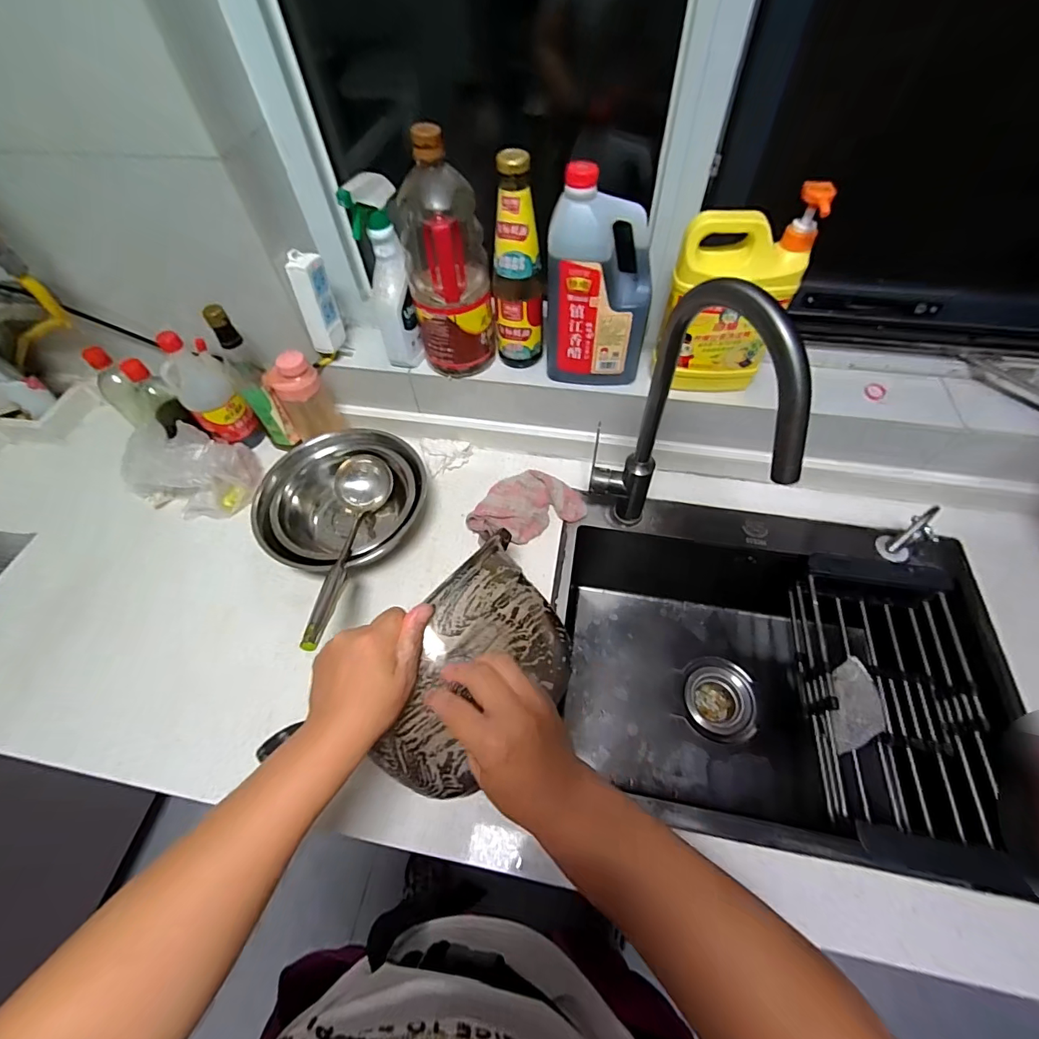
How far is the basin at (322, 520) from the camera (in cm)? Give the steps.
Edge pixels: (253, 499), (427, 498)
Physical span ≈ 26.5 cm
Span in the image = sqrt((427 - 253)^2 + (499 - 498)^2) = 174 px
Focal length ≈ 460 px
Distance = focal length * physical span / span in the image = 460 * 26.5 / 174 = 70.1 cm
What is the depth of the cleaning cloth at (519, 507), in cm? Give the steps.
Edge pixels: (469, 530), (570, 487)
Physical span ≈ 17.3 cm
Span in the image = sqrt((570 - 469)^2 + (530 - 487)^2) = 110 px
Distance = focal length * physical span / span in the image = 460 * 17.3 / 110 = 72.3 cm
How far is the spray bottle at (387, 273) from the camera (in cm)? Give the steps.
Edge pixels: (362, 172), (396, 367)
Physical span ≈ 27.5 cm
Span in the image = sqrt((396 - 362)^2 + (367 - 172)^2) = 198 px
Distance = focal length * physical span / span in the image = 460 * 27.5 / 198 = 63.9 cm
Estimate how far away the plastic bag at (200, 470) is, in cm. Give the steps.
Edge pixels: (124, 448), (253, 495)
Physical span ≈ 22.2 cm
Span in the image = sqrt((253 - 124)^2 + (495 - 448)^2) = 137 px
Distance = focal length * physical span / span in the image = 460 * 22.2 / 137 = 74.5 cm
